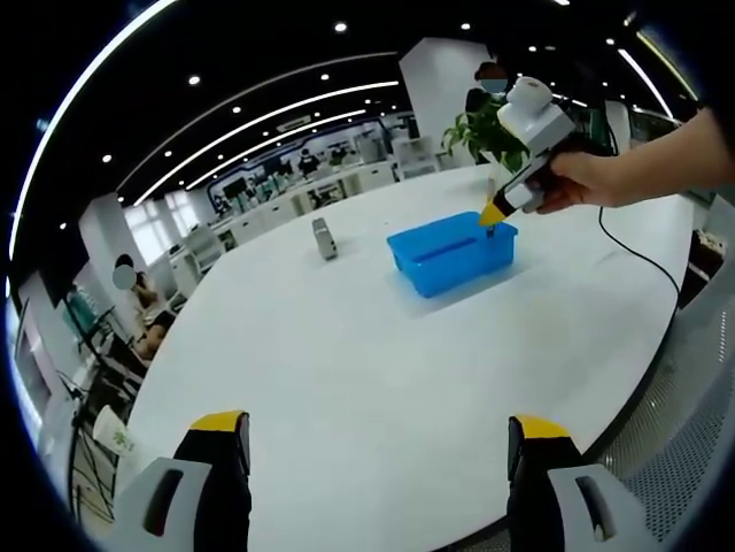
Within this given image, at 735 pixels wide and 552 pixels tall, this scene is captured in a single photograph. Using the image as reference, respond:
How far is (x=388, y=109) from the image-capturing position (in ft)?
13.615

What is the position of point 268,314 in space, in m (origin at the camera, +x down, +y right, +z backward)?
(0.026, -0.196, -0.388)

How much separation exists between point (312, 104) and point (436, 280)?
547.5 cm

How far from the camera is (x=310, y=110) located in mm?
3888

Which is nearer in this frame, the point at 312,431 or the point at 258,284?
the point at 312,431

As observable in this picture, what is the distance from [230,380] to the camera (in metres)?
0.277

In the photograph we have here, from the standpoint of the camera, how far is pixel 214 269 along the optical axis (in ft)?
2.648

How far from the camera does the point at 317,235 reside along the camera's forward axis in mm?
465

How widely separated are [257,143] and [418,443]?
607.5cm

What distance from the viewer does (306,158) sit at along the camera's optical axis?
176.56 inches

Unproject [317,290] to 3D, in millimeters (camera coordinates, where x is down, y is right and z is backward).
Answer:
(-15, -109, -406)

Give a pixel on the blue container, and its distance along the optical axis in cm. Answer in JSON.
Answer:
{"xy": [450, 254], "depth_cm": 28.2}

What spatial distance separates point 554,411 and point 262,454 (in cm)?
26.6

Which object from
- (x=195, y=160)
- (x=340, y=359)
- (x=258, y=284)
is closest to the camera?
(x=340, y=359)

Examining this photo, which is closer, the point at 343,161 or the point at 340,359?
the point at 340,359

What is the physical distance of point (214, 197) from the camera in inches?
170.82

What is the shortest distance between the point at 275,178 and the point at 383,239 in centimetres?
528.4

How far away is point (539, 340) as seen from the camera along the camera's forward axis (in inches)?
8.08
